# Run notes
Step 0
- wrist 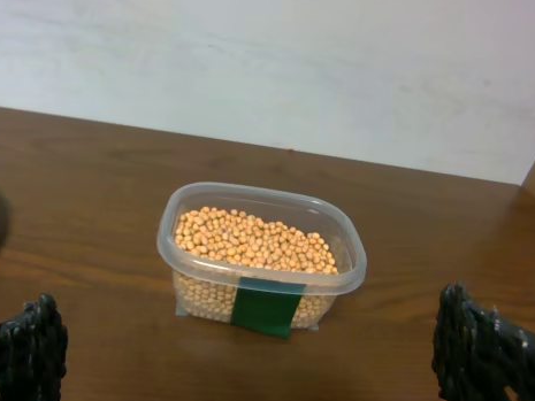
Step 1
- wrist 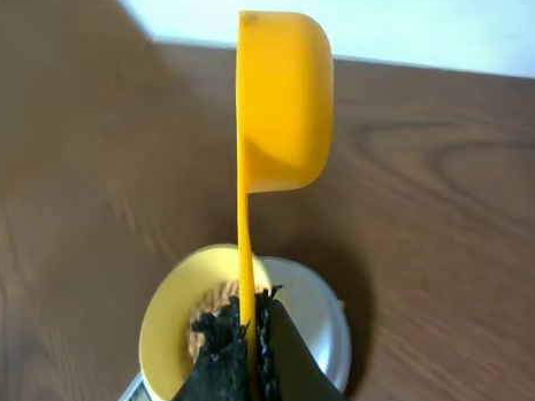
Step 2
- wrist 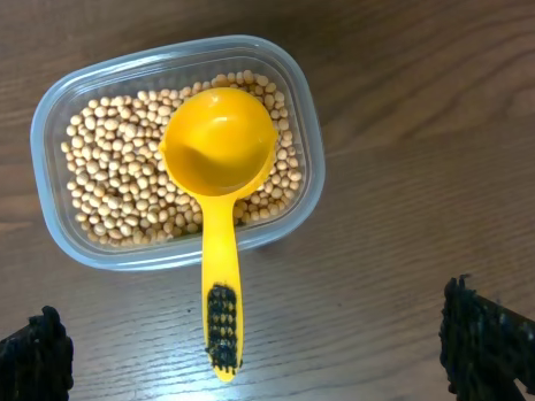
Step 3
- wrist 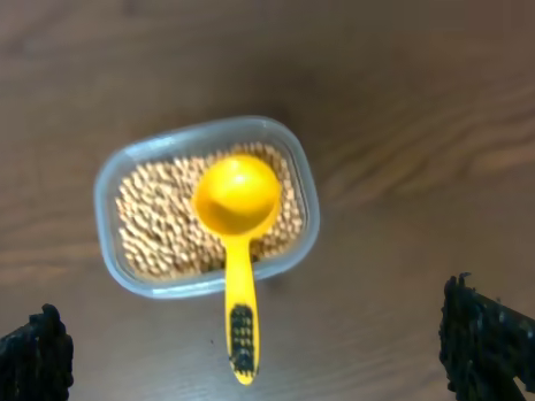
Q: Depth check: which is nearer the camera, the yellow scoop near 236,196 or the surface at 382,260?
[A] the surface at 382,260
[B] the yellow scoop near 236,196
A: B
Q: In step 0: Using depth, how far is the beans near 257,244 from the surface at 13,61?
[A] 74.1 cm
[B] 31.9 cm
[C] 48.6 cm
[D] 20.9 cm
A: C
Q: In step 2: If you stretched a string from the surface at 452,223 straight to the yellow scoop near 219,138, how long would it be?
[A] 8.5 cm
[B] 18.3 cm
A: B
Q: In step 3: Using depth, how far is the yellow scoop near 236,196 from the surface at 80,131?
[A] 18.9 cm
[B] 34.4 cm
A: A
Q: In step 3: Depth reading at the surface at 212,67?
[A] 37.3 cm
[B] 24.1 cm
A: A
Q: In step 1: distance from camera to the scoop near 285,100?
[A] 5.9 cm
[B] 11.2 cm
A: B
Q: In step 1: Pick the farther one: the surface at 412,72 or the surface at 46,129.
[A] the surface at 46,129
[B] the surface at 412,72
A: A
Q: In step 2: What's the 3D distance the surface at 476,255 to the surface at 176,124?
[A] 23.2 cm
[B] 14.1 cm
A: A
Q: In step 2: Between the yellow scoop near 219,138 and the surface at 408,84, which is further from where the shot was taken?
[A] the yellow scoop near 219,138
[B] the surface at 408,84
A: B
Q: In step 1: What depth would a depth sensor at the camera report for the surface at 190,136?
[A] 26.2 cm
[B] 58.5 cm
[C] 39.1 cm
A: B
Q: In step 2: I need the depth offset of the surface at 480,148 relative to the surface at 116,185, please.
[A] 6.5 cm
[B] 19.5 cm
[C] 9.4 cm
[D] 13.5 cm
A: A
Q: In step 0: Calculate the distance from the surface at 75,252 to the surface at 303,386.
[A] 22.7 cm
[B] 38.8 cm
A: A
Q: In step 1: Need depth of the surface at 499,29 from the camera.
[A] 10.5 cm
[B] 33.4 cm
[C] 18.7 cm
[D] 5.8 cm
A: B
